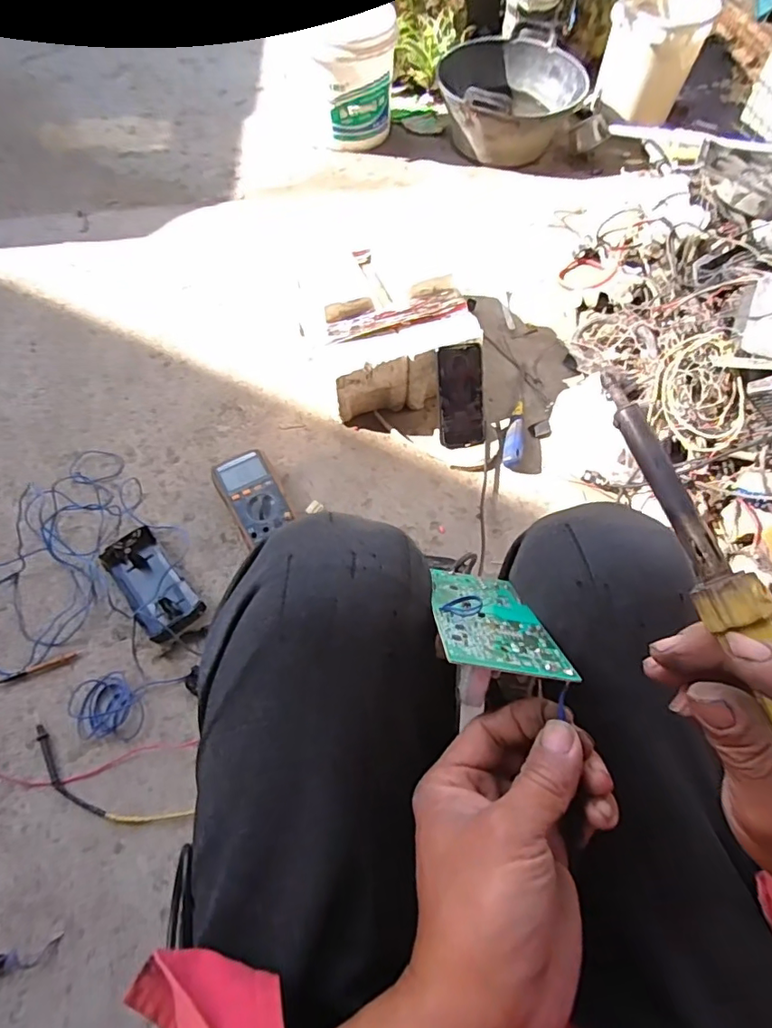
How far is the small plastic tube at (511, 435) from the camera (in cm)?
90.2
